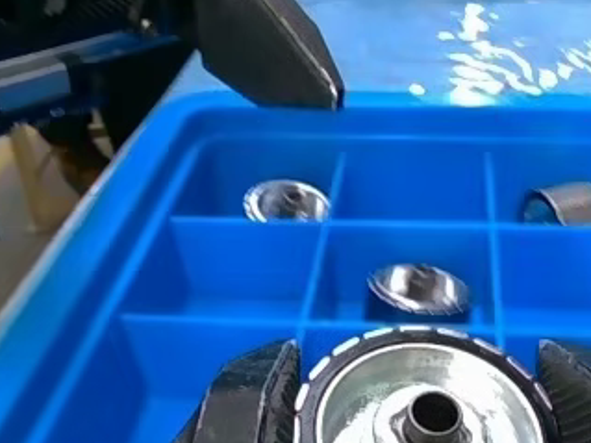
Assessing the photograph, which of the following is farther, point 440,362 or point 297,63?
point 297,63

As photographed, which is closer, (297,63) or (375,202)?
(297,63)

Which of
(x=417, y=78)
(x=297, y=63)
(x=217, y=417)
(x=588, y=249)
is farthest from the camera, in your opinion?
(x=417, y=78)

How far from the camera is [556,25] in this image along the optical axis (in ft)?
1.54

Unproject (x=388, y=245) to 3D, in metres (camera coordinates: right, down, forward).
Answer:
(0.030, 0.008, 0.233)

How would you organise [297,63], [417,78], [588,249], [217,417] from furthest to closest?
[417,78] → [588,249] → [297,63] → [217,417]

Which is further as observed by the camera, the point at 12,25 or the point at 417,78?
the point at 417,78

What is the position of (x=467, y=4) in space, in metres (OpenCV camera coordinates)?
(0.118, -0.147, 0.512)

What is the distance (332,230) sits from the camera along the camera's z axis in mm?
233

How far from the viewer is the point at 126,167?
25.3cm

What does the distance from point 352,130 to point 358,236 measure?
0.05 meters

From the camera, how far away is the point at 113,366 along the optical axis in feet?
0.67

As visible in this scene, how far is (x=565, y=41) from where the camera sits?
1.470 ft

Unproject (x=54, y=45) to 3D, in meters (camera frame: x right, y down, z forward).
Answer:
(-0.058, -0.042, 0.185)

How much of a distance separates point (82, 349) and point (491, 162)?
0.496 ft

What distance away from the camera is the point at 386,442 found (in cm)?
8.2

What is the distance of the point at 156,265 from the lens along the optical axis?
23.5 cm

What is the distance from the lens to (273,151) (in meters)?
0.27

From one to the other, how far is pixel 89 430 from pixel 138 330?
0.109 ft

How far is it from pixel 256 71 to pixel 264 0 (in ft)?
0.05

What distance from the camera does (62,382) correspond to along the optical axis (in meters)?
0.19

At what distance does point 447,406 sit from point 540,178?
0.19 metres
